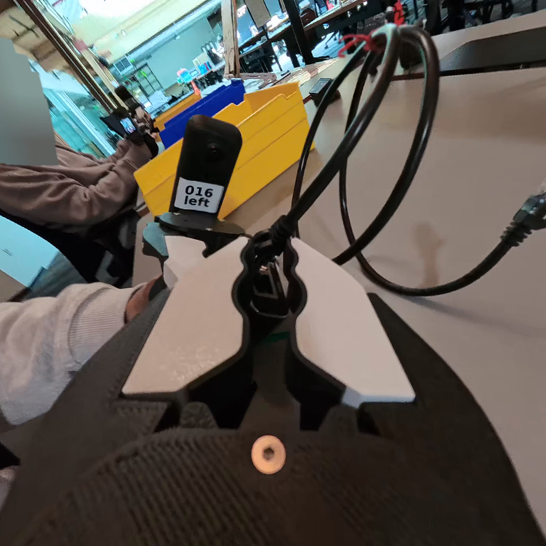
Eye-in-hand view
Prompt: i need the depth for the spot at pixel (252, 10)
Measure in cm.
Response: Somewhere near 304.8 cm.

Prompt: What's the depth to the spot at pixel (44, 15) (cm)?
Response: About 437.8 cm.

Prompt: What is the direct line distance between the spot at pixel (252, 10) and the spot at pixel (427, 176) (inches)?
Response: Just about 157.9 in.

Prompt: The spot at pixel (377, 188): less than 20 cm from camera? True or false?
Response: False.

